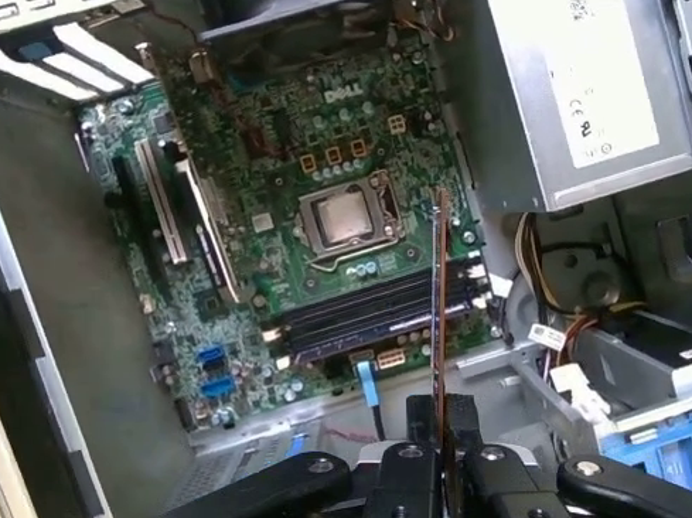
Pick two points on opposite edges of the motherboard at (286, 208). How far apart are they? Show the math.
True size ≈ 24.4 cm
Opposite edges: (126, 256), (458, 158)
Apparent size = √((458 - 126)² + (256 - 158)²) = 346 px
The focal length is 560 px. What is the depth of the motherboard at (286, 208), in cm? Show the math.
Depth = focal length × true size / apparent size = 560 × 24.4 / 346 = 39.5 cm
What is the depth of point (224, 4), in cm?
25.3
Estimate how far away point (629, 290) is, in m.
0.423
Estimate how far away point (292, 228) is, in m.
0.398
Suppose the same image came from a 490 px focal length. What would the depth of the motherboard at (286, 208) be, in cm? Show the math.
Depth = focal length × true size / apparent size = 490 × 24.4 / 346 = 34.6 cm
